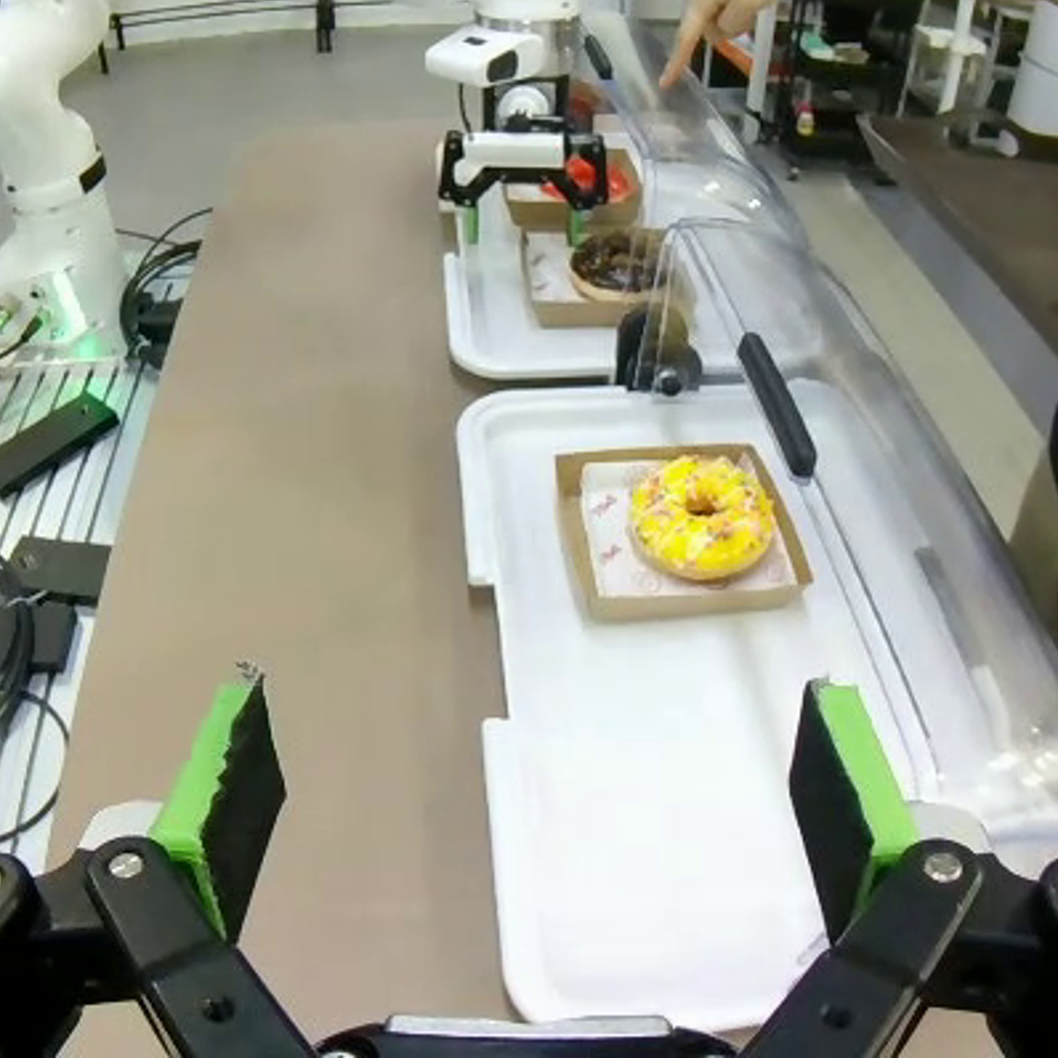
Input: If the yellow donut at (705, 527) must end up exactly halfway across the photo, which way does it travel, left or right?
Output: left
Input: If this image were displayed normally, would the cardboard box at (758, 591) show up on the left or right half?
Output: right
